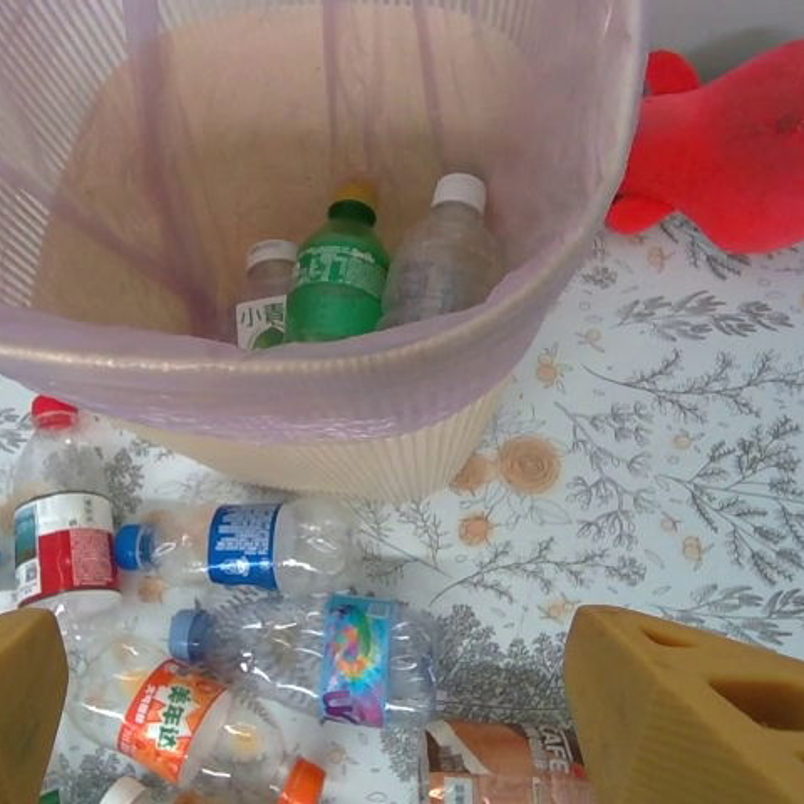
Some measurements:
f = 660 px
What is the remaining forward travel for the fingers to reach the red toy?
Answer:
34.7 centimeters
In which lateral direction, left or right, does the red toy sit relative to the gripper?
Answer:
right
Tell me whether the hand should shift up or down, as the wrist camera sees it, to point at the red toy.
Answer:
up
